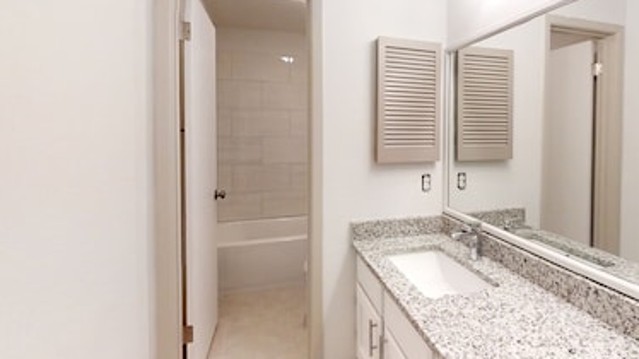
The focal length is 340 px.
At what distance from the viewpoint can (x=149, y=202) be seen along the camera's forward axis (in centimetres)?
149

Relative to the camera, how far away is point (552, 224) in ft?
4.00

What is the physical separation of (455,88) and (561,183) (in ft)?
2.37

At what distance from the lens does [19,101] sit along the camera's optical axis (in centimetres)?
74

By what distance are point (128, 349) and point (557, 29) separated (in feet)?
6.34

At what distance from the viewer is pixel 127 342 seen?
1.37 meters

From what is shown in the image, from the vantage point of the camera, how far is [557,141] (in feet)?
3.94

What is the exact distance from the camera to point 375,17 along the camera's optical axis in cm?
156

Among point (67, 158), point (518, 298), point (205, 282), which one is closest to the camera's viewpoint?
point (67, 158)

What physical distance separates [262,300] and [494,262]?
1.77m

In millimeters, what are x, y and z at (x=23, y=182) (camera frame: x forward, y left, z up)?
(778, 602, 6)

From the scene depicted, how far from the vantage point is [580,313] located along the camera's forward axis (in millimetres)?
1012

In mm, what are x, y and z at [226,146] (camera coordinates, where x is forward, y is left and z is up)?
(3199, 820, 338)

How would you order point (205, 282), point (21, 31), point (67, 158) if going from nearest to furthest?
point (21, 31)
point (67, 158)
point (205, 282)

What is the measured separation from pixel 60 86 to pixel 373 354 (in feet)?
4.68

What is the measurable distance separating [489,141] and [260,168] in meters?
2.21

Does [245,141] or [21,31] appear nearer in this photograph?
[21,31]

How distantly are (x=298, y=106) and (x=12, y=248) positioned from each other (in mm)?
2666

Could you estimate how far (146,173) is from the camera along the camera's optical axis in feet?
4.76

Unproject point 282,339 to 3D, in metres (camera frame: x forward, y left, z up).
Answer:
(2.19, 0.19, -0.92)

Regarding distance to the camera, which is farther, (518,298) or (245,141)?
(245,141)

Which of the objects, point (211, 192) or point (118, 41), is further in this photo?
point (211, 192)

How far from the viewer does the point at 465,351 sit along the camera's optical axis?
88cm
